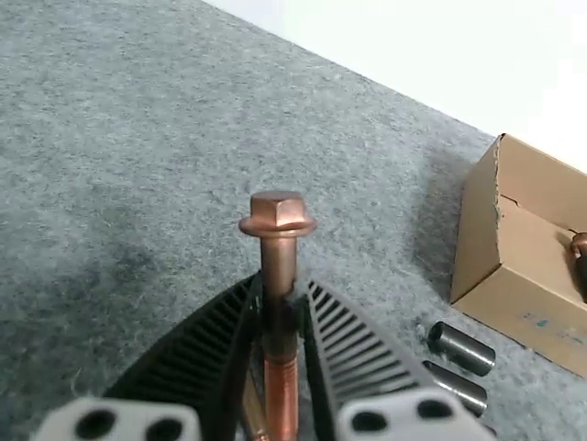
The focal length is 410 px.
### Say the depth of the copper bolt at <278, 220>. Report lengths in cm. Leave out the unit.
11.3

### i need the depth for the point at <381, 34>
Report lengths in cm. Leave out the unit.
41.2

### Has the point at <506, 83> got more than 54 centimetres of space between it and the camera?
no

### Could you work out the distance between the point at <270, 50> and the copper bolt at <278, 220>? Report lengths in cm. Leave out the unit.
34.7

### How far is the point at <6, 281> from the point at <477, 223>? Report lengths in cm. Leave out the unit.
28.0

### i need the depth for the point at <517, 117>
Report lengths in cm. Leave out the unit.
43.0

